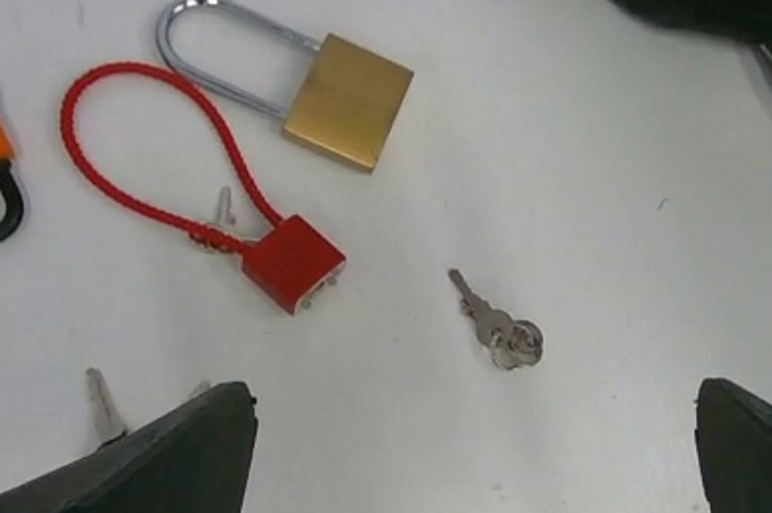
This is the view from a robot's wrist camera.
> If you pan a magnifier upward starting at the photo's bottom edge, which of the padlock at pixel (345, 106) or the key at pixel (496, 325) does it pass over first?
The key
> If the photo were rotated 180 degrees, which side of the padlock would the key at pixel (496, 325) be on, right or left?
Left
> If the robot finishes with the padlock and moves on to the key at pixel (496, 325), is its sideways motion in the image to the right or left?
Right
